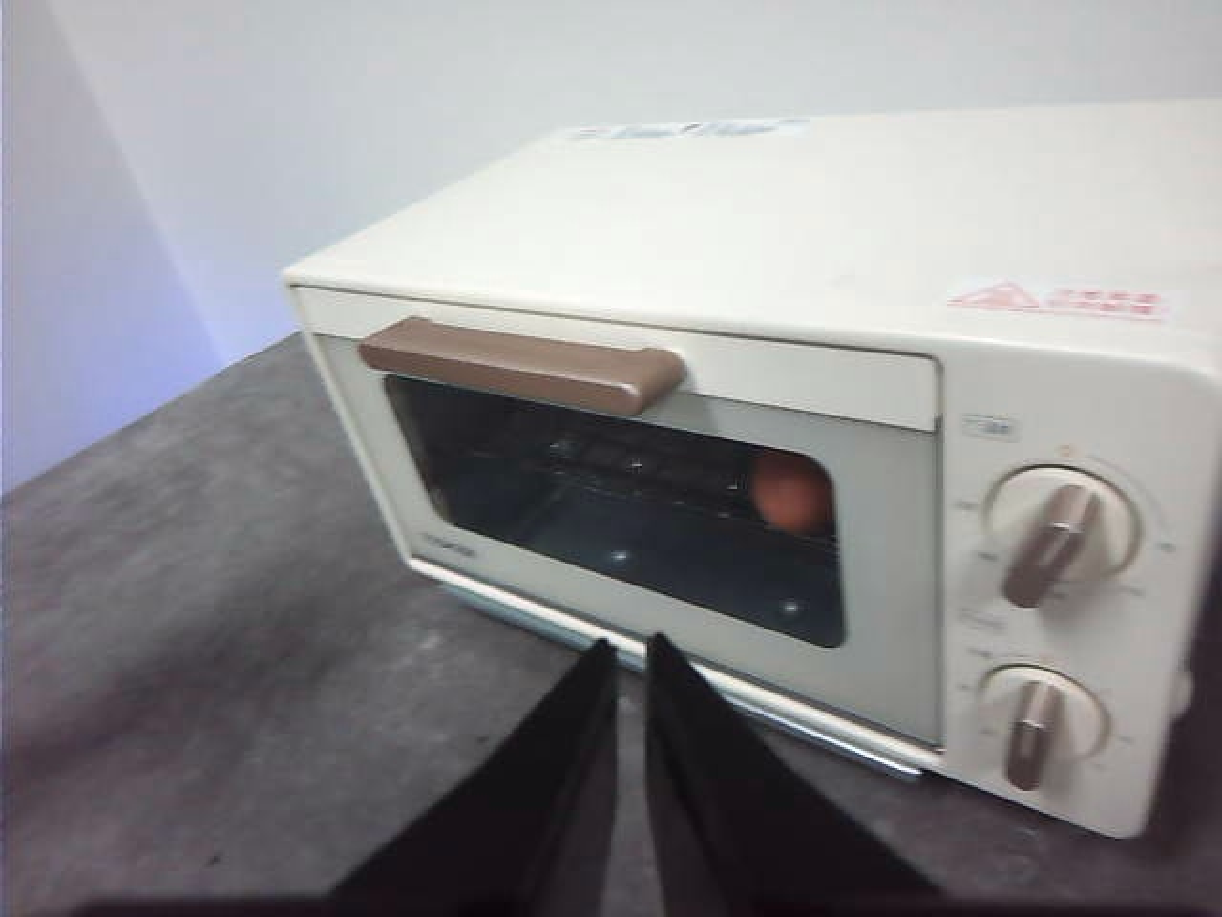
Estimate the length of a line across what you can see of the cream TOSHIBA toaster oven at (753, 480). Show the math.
Physical span ≈ 28.1 cm
Edges: (753, 121), (753, 713)
Apparent span = 713 - 121 = 592 px
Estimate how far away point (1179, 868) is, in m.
0.297
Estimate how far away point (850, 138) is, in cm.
38.3
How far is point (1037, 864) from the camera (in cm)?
30.8
